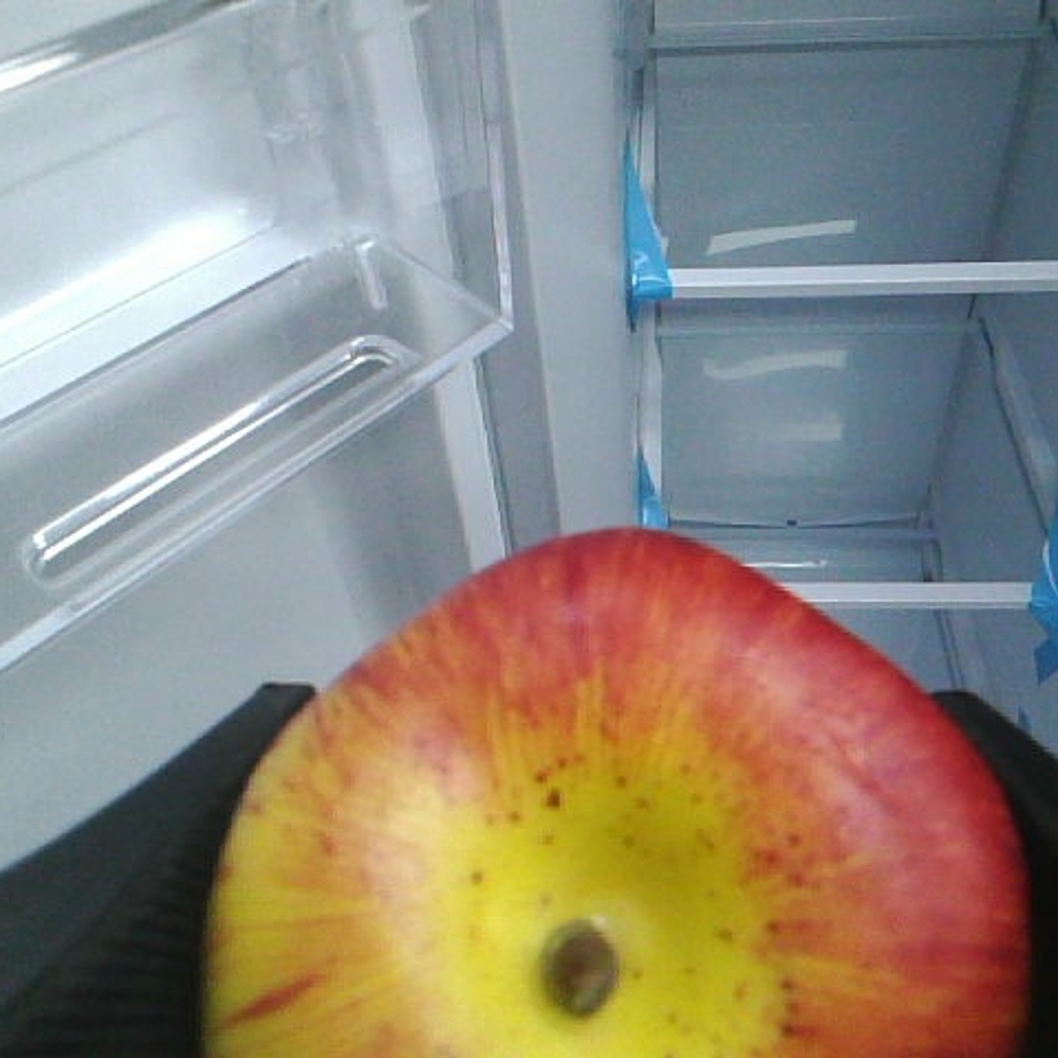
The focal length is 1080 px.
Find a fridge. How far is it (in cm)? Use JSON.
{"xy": [858, 230], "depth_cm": 95.8}
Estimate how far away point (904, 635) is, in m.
1.141
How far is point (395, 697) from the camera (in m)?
0.091
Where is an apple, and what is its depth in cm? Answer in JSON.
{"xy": [622, 810], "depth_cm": 8.5}
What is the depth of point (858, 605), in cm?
75.8
